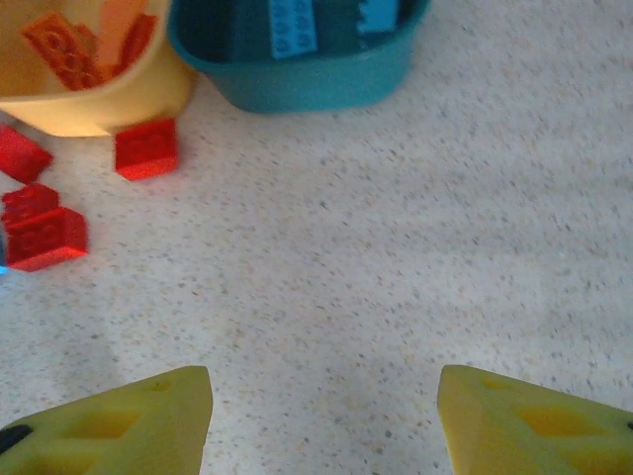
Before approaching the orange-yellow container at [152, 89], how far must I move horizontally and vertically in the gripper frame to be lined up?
left: 114 mm, up: 49 mm
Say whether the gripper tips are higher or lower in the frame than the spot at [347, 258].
lower
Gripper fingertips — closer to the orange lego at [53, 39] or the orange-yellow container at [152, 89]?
orange-yellow container
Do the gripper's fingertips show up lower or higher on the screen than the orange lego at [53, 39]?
lower
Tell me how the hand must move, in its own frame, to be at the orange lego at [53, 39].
left: 203 mm, up: 81 mm, forward: 260 mm
